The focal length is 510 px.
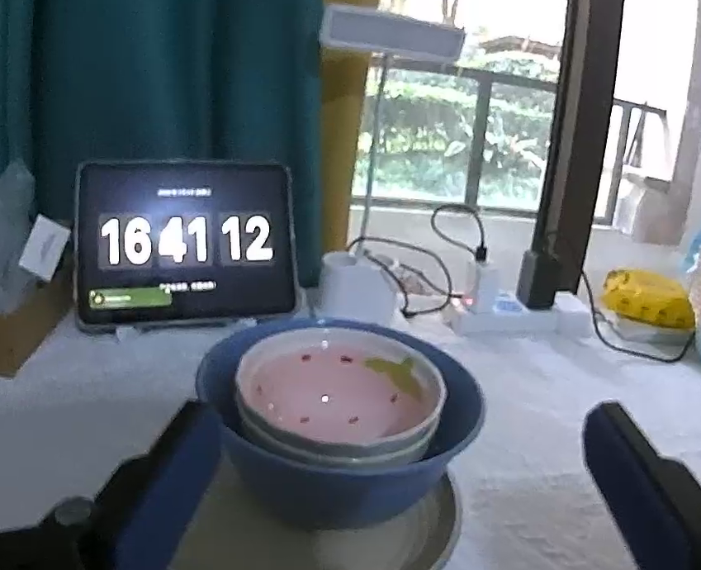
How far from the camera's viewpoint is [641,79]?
77.75 inches

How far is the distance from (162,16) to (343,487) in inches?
20.28

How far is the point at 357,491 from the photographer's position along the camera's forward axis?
8.86 inches

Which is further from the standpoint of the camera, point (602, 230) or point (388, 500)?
point (602, 230)

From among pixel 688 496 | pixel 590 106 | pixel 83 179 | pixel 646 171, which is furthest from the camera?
pixel 646 171

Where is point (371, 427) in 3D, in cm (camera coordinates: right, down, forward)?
(1.1, 8.2, 28.2)

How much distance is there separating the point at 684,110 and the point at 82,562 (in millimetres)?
2611

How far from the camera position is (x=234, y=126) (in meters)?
0.55

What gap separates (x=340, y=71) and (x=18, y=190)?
365mm

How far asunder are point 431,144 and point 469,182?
243 millimetres

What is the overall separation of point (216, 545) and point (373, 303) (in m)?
0.35

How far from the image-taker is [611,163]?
2236 mm

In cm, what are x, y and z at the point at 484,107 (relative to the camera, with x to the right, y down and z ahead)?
(57.4, -77.4, 205.9)

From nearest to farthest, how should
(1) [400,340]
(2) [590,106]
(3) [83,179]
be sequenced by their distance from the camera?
(1) [400,340], (3) [83,179], (2) [590,106]

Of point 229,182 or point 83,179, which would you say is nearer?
point 83,179

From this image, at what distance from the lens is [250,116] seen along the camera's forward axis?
543 mm

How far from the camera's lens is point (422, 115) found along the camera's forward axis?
2091 mm

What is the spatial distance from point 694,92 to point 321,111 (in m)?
2.25

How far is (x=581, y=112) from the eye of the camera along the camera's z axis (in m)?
0.67

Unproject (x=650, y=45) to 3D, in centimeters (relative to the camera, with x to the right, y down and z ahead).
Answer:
(139.5, -113.6, 189.0)

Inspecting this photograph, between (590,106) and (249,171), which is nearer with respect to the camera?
(249,171)

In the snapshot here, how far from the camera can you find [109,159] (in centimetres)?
54.4

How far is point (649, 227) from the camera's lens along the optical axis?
2.16 meters
